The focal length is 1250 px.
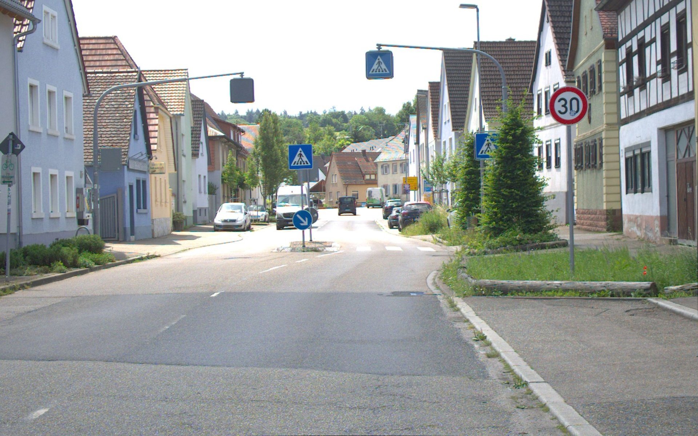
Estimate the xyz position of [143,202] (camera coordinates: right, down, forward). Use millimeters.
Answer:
(-8225, -422, 50337)

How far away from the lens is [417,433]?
830 centimetres

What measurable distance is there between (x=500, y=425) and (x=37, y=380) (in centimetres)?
422

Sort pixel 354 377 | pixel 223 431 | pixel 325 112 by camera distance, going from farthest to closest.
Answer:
pixel 325 112 > pixel 354 377 > pixel 223 431

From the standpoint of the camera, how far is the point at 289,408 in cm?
914

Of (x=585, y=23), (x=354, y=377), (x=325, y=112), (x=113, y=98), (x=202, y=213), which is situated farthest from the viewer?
(x=202, y=213)

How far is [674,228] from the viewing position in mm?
32511

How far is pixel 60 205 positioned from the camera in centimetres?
3746

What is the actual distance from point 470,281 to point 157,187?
3374 centimetres

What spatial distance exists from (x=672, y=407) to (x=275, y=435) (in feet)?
9.33

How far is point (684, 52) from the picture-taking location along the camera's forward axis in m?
30.5

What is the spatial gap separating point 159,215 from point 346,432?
4565cm

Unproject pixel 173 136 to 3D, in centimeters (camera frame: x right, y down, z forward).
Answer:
(-849, -376, 6122)

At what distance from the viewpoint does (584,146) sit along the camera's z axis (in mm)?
53244

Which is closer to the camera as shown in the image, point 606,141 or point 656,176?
point 656,176

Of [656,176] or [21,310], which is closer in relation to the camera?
[21,310]

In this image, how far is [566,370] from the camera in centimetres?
1093

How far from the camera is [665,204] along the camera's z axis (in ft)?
109

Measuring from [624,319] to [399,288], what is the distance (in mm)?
6858

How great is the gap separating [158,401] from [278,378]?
1478 mm

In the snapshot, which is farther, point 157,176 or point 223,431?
point 157,176

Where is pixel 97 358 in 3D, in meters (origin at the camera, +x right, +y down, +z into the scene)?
(-2.37, 1.37, 11.87)

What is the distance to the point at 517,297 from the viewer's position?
60.6 ft
